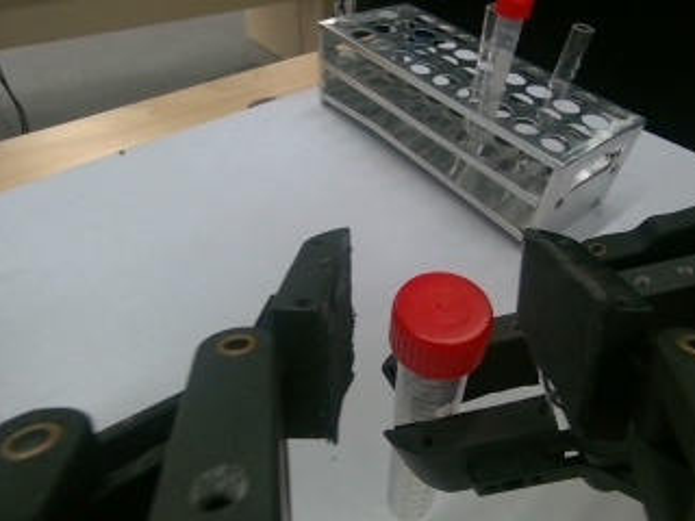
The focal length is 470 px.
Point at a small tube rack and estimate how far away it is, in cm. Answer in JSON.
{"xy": [531, 168], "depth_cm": 30.2}
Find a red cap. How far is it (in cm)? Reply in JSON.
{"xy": [441, 309], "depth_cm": 10.1}
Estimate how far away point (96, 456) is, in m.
0.060
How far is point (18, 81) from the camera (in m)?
1.695
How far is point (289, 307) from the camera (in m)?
0.076
